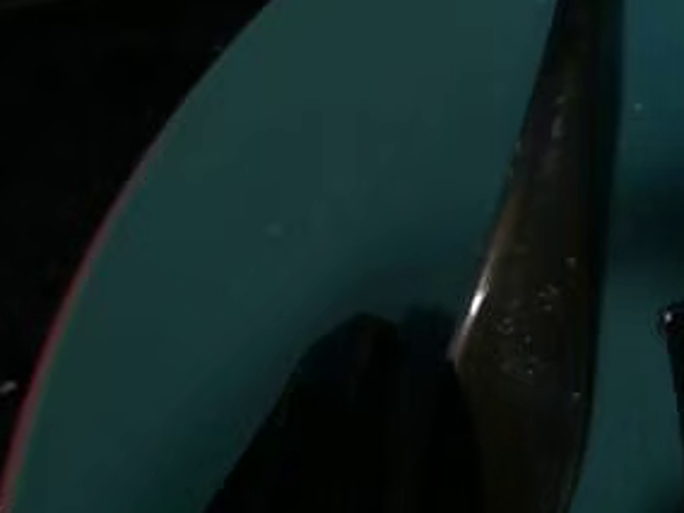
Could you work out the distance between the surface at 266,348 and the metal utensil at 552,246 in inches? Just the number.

1.4

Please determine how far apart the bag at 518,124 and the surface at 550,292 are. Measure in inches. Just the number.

can't see any bag

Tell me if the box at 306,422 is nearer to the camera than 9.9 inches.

no box in view

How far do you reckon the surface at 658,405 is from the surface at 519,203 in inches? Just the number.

1.1

